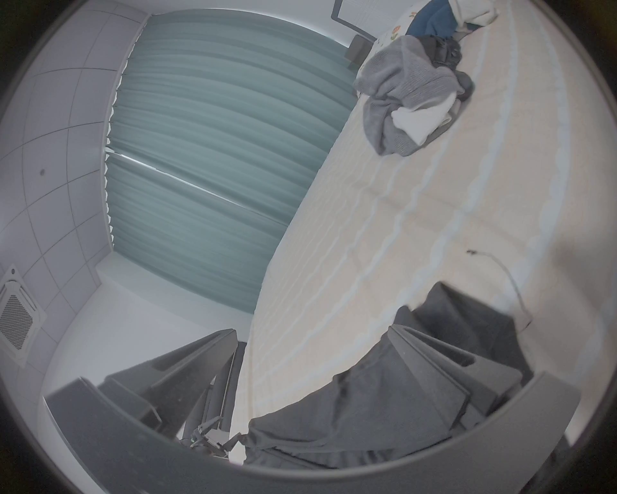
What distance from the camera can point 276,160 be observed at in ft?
4.357

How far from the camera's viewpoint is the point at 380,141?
290 mm

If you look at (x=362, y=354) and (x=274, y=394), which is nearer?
(x=362, y=354)

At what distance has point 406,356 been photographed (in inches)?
2.60

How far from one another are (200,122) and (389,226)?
1.729 metres

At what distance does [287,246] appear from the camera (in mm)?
958

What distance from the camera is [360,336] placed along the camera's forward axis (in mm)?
190

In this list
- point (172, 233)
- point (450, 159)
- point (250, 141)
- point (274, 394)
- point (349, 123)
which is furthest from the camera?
point (172, 233)

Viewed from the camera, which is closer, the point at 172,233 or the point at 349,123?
the point at 349,123

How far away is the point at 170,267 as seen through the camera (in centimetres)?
189.1

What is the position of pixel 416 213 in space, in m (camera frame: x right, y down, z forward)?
(0.134, -0.042, 0.182)

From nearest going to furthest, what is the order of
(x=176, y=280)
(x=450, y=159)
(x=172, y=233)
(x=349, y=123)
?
(x=450, y=159), (x=349, y=123), (x=172, y=233), (x=176, y=280)

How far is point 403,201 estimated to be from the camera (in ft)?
0.698

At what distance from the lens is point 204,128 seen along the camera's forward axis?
3.653 ft

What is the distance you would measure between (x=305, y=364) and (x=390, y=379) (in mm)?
201

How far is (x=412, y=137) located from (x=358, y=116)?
2.130ft

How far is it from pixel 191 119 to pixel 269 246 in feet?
4.829

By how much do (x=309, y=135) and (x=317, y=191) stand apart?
0.764 m

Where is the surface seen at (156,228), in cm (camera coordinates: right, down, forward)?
(-184.3, -22.9, 159.0)

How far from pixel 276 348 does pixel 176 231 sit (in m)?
1.937

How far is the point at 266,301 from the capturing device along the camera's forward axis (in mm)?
869

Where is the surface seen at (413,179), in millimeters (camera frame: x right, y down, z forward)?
(152, -98, 205)

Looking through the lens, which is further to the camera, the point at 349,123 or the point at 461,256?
the point at 349,123
